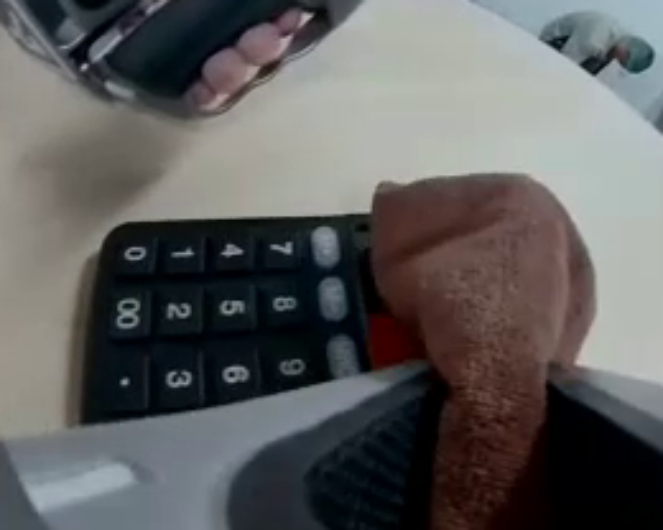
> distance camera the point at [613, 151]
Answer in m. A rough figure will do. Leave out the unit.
0.33
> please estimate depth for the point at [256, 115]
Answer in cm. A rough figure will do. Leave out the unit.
22
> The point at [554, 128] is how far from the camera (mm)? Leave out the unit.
318
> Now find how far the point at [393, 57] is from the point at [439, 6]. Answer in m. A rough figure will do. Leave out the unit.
0.18
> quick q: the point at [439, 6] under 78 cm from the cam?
yes
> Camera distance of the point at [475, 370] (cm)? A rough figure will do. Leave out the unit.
9
